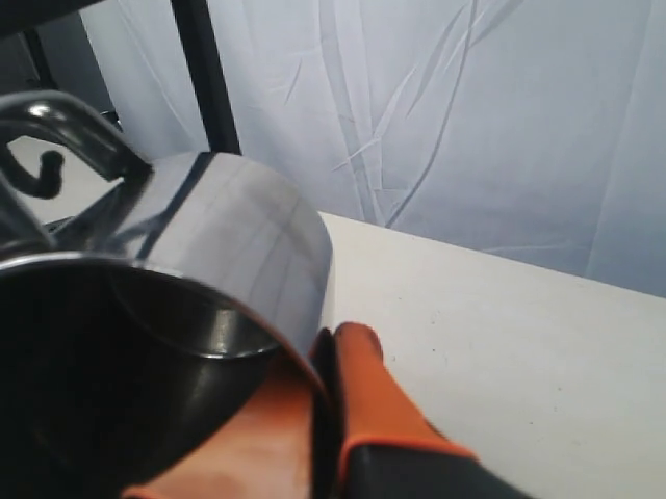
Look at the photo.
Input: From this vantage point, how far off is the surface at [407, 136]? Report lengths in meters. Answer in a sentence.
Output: The surface at [407, 136] lies at roughly 0.611 m from the camera.
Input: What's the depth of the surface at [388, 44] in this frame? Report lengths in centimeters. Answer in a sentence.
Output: Relative to the camera, the surface at [388, 44] sits at a depth of 56.1 cm.
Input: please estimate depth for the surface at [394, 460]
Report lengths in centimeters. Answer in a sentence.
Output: The camera sees the surface at [394, 460] at a depth of 6.7 cm.
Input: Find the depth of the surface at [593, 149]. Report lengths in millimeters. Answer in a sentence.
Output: The surface at [593, 149] appears at a camera distance of 496 mm.
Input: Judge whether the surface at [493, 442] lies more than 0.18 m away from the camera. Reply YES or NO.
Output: YES
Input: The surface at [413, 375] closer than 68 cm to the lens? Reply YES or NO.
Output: YES
